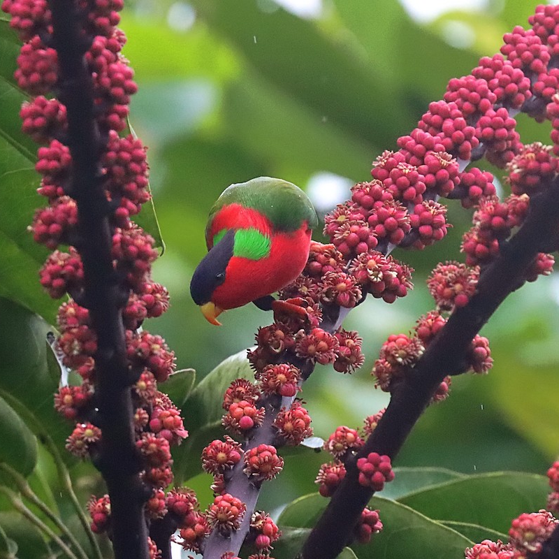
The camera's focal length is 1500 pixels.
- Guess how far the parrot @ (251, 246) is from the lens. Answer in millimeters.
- around 1044 mm
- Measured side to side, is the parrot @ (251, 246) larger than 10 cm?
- no
